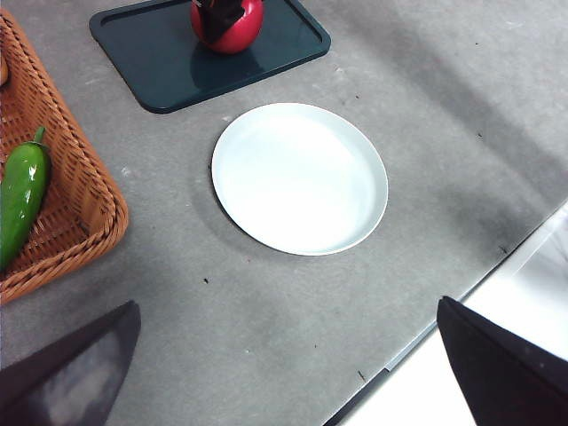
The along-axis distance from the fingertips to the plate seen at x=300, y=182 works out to 30.7 cm.
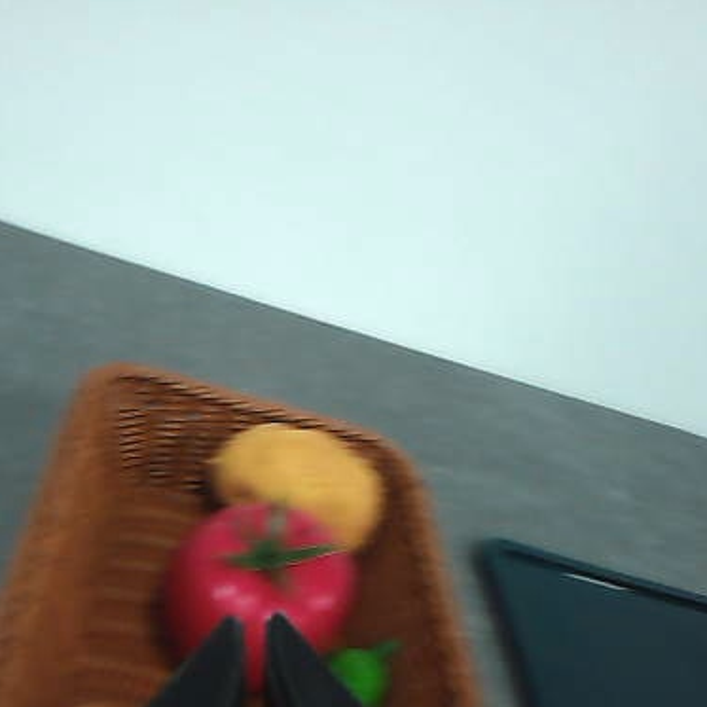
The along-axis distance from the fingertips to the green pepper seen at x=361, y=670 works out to 20.8 cm.
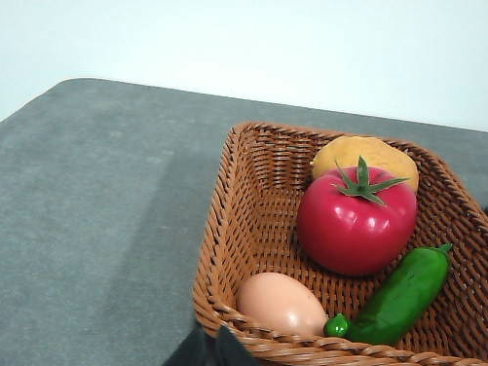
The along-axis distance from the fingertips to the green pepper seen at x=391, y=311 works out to 12.5 cm.
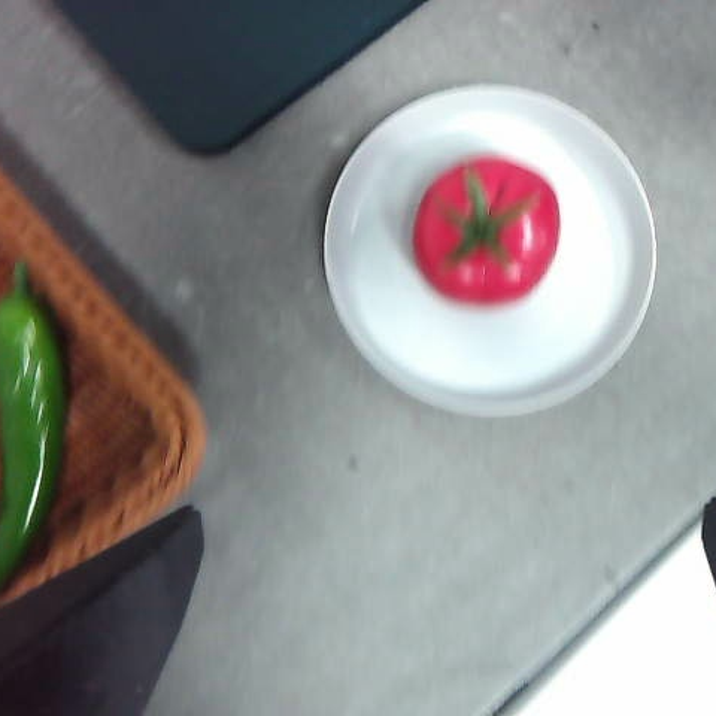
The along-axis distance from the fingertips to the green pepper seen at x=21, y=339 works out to 21.1 cm.
